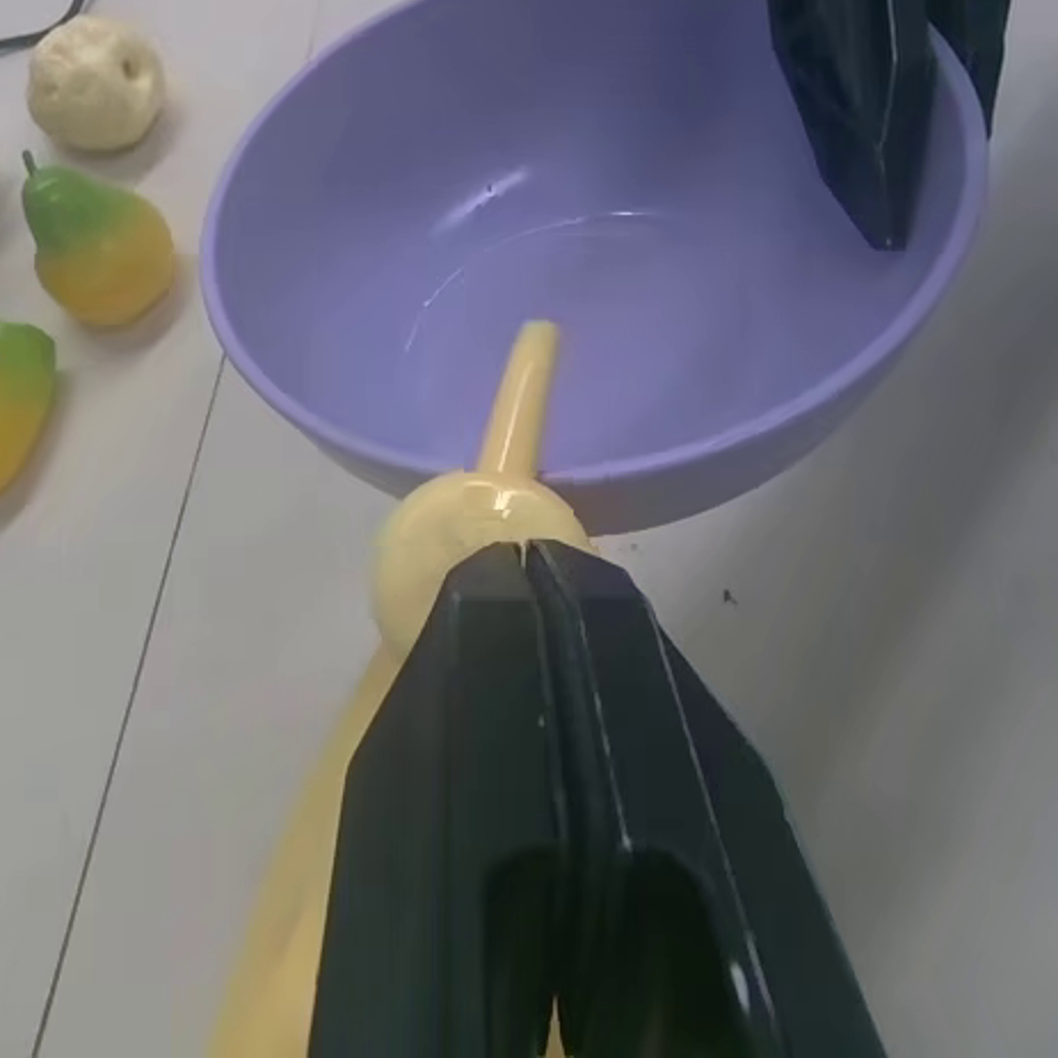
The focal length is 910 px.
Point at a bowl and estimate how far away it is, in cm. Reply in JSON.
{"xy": [624, 282], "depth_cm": 20.6}
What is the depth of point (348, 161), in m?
0.208
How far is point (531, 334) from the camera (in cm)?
14.4
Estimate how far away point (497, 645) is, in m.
0.070
